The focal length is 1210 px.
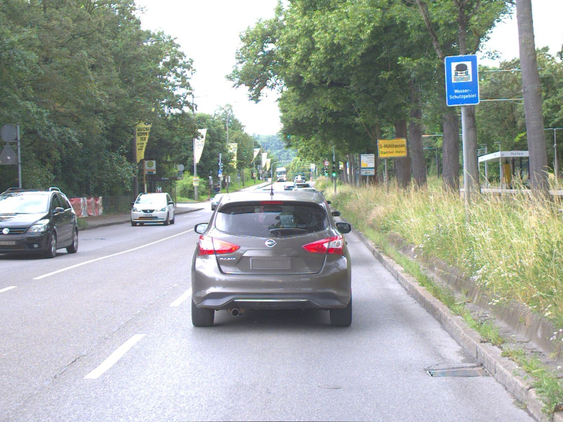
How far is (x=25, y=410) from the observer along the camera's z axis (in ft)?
27.5

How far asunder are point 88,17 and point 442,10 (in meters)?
30.1

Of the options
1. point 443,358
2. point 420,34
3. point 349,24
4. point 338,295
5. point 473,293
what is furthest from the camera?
point 349,24

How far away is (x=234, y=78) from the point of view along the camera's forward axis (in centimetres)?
5171

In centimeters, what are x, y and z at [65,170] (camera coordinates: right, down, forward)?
(-1071, -201, 5976)

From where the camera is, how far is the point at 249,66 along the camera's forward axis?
5179 centimetres

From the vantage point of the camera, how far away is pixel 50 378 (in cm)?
991

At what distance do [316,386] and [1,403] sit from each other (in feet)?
8.11

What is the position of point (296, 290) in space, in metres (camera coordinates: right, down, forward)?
(0.15, 0.81, 12.40)

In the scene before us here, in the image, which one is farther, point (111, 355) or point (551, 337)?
point (111, 355)

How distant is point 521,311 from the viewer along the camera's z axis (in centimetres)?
1157

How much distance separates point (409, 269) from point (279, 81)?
3330 centimetres

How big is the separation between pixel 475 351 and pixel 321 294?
1.88m

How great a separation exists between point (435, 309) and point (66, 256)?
13.9m

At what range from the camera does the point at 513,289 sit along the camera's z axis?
12.2m

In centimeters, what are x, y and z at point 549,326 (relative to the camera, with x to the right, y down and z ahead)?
(228, 97, 1026)

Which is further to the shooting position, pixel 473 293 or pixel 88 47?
pixel 88 47

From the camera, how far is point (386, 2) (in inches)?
1114

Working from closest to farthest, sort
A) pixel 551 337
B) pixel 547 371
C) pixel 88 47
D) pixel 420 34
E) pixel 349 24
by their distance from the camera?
pixel 547 371, pixel 551 337, pixel 420 34, pixel 349 24, pixel 88 47

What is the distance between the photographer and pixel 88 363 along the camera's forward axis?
10849 mm

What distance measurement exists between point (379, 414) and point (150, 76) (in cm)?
6461

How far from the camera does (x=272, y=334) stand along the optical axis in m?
12.9

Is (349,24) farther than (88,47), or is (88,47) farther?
(88,47)
